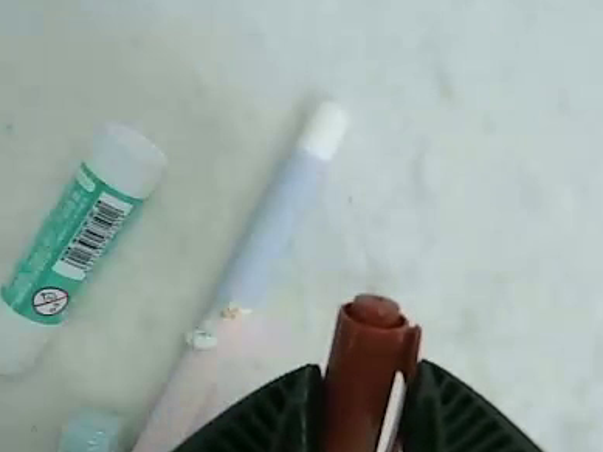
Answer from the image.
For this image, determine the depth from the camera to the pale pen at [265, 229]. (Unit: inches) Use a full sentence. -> Seen from the camera, the pale pen at [265, 229] lies at a depth of 7.9 inches.
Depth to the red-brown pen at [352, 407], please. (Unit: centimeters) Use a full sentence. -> From the viewpoint of this photo, the red-brown pen at [352, 407] is 13.2 centimeters away.
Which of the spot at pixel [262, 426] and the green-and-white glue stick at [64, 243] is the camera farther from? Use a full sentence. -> Between the green-and-white glue stick at [64, 243] and the spot at pixel [262, 426], the one that lies farther from the camera is the green-and-white glue stick at [64, 243].
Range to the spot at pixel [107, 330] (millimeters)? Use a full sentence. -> The estimated depth of the spot at pixel [107, 330] from the camera is 220 millimeters.
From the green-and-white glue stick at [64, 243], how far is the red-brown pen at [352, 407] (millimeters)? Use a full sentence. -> The green-and-white glue stick at [64, 243] and the red-brown pen at [352, 407] are 105 millimeters apart.
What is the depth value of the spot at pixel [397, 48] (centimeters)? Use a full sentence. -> Measured from the camera, the spot at pixel [397, 48] is 19.1 centimeters away.
